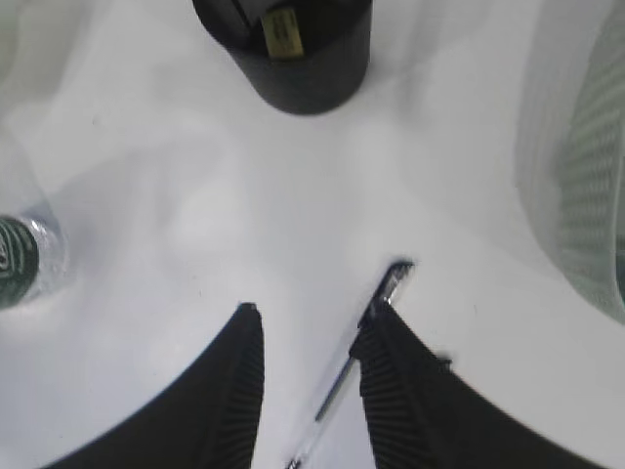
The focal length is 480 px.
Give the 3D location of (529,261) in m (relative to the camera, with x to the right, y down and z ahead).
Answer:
(0.128, 0.027, 0.288)

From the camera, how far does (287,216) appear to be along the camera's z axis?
1.001 ft

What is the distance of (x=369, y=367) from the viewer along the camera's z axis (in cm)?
10.6

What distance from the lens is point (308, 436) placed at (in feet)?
0.977

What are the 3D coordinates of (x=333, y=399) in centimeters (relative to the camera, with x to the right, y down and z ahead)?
(1.2, 11.2, 29.6)

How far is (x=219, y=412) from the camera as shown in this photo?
73 mm

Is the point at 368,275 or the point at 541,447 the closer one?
the point at 541,447

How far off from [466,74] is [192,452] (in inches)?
11.22

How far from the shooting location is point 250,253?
30.7 centimetres

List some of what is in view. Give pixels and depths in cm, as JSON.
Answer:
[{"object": "pen", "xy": [337, 385], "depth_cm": 29.5}]

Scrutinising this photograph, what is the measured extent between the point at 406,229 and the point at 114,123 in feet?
0.672

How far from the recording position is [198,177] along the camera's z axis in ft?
1.029

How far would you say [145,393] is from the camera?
1.018 feet

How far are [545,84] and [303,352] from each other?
8.68 inches

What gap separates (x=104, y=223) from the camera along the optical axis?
1.048 ft

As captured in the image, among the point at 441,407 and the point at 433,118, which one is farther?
the point at 433,118

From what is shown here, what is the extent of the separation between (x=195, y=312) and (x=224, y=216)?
64 millimetres

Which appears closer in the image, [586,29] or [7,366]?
[586,29]
